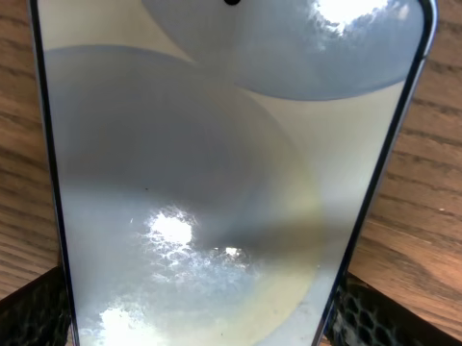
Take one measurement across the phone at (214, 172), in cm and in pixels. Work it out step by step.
Real size ~ 8.3 cm
Edge pixels: (51, 172), (381, 172)
Size in pixels = 381 - 51 = 330 px
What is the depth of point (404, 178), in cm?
8.2
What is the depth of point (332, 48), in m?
0.062
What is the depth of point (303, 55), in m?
0.063
